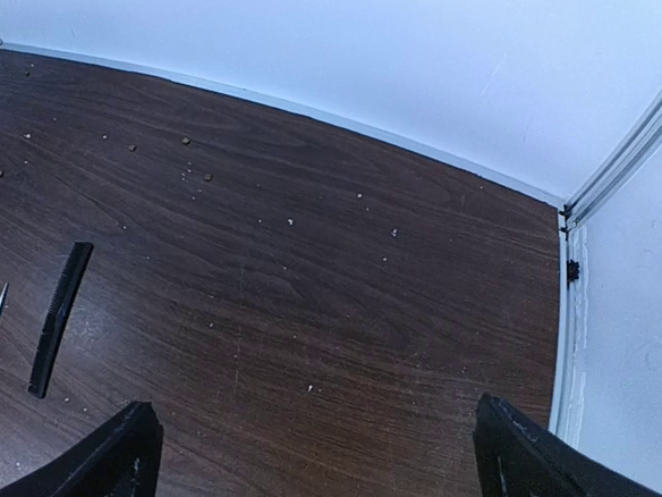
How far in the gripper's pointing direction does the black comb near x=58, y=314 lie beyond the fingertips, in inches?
7.6 in.
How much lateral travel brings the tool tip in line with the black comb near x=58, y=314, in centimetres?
Left by 25.7 cm.
